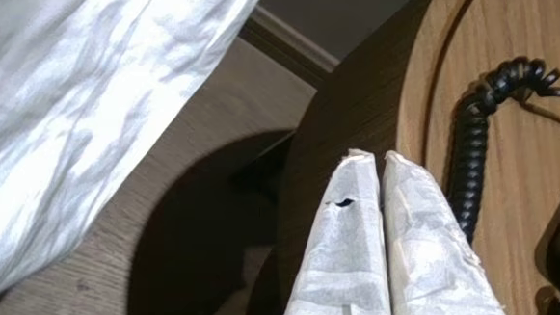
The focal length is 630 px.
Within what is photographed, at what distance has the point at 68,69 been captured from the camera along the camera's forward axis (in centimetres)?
23.7

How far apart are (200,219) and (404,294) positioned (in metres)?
0.817

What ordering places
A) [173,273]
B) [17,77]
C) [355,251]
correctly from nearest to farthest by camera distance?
[355,251], [17,77], [173,273]

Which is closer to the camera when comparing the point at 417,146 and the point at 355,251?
the point at 355,251

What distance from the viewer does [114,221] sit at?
84.7cm

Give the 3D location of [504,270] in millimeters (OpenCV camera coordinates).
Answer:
(108, 54, 291)

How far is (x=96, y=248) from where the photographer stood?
32.72 inches

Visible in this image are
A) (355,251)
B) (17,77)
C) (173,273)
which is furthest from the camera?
(173,273)

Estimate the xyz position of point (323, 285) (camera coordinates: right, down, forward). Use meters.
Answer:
(0.006, 0.018, 0.088)

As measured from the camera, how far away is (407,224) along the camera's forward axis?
9.9 centimetres

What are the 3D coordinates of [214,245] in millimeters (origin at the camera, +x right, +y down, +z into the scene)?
(-92, 125, 889)

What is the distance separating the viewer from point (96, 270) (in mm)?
825

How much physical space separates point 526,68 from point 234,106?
67.4 centimetres

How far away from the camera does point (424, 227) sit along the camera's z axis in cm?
9.8

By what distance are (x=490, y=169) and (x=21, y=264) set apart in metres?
0.213

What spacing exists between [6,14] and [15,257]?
0.089 m

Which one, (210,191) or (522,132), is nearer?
(522,132)

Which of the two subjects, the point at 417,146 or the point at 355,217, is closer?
the point at 355,217

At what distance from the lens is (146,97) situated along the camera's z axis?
0.272m

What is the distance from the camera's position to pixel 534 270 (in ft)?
0.979

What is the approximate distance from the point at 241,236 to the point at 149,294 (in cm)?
15.2

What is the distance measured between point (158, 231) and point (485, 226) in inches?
24.97

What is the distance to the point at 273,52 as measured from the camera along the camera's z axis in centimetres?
97.9
